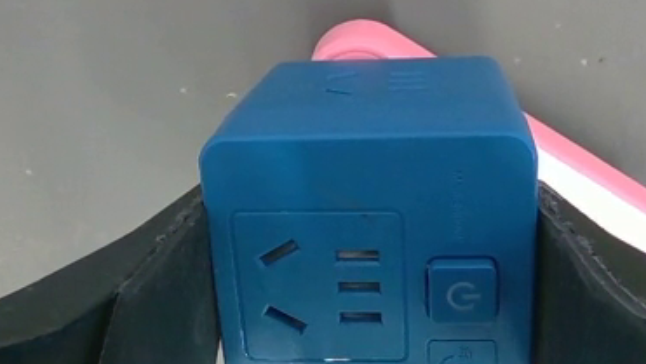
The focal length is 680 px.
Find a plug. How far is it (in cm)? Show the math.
Pixel: (370, 187)
Opposite edges: (211, 238), (533, 238)
Size in pixels = 533 - 211 = 322 px
True size ≈ 5.6 cm
Distance from the camera = focal length · true size / size in pixels = 680 · 5.6 / 322 = 11.8 cm
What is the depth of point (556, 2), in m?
0.200
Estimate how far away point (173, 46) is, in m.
0.189
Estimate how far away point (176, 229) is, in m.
0.112
